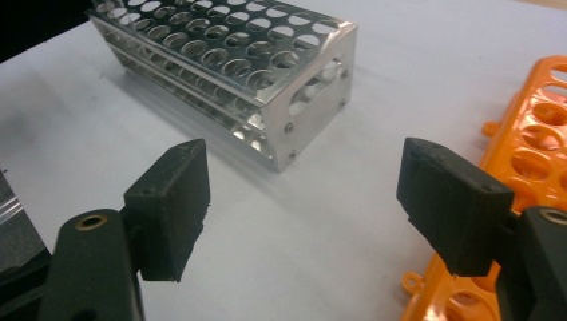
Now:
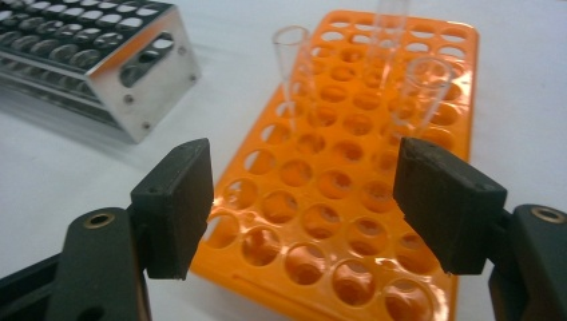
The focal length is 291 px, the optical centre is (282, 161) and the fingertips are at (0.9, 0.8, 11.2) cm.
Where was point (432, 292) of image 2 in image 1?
out of view
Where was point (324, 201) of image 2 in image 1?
out of view
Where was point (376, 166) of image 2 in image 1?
out of view
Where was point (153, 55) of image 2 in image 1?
[316, 77]
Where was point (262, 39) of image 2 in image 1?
[431, 69]
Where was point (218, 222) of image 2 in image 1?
out of view
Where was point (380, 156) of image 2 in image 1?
out of view
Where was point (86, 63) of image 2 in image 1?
[257, 84]
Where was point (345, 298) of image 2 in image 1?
out of view
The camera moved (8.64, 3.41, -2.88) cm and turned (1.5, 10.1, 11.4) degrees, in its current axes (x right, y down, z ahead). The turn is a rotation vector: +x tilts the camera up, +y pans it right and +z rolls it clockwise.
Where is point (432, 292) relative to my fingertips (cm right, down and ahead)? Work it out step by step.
Match in image 1: out of view, so can't triangulate
Estimated depth ≈ 11.7 cm
Right of the camera = (x - centre x) * depth / focal length = (432 - 282) * 11.7 / 291 = 6.0 cm
Down from the camera = (y - centre y) * depth / focal length = (292 - 161) * 11.7 / 291 = 5.3 cm
From the fingertips = (right, down, depth) - fingertips = (6.0, 5.3, 11.7) - (0.9, 0.8, 11.2) = (5.1, 4.5, 0.5) cm
Between the fingers? no
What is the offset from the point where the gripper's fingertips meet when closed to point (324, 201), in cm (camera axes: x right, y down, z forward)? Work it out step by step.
Match in image 1: out of view, so can't triangulate
Estimated depth ≈ 14.6 cm
Right of the camera = (x - centre x) * depth / focal length = (324 - 282) * 14.6 / 291 = 2.1 cm
Down from the camera = (y - centre y) * depth / focal length = (201 - 161) * 14.6 / 291 = 2.0 cm
From the fingertips = (right, down, depth) - fingertips = (2.1, 2.0, 14.6) - (0.9, 0.8, 11.2) = (1.2, 1.2, 3.4) cm
Between the fingers? no
